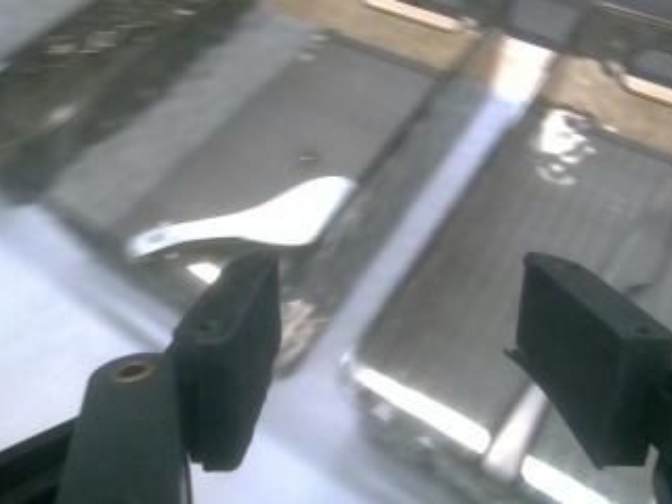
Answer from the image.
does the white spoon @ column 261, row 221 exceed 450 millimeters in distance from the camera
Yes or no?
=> no
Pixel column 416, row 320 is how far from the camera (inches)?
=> 9 inches
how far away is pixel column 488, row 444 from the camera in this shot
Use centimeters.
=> 20 centimeters
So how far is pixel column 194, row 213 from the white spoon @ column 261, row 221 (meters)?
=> 0.05 meters
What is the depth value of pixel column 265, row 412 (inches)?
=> 9 inches
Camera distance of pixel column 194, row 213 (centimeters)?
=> 29 centimeters
